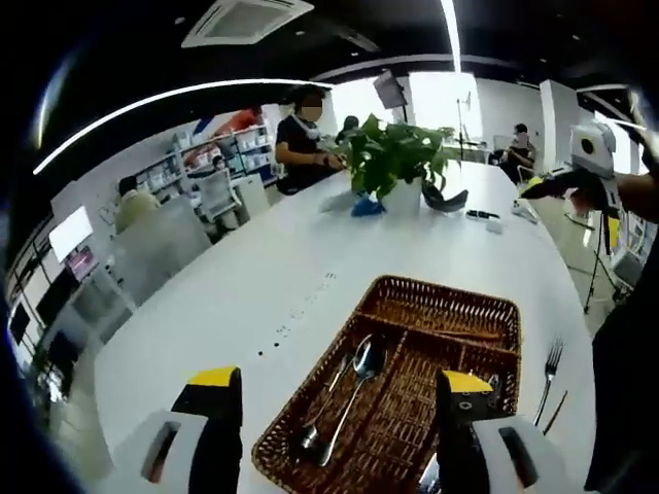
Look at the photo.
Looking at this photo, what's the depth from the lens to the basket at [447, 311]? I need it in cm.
Approximately 33.6 cm

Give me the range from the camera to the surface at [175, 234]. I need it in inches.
Approximately 29.8 in

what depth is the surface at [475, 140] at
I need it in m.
Approximately 2.088 m

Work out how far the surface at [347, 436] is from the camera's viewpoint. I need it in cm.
Approximately 20.3 cm

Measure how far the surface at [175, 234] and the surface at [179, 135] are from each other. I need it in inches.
Approximately 152.8 in

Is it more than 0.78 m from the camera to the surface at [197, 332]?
No

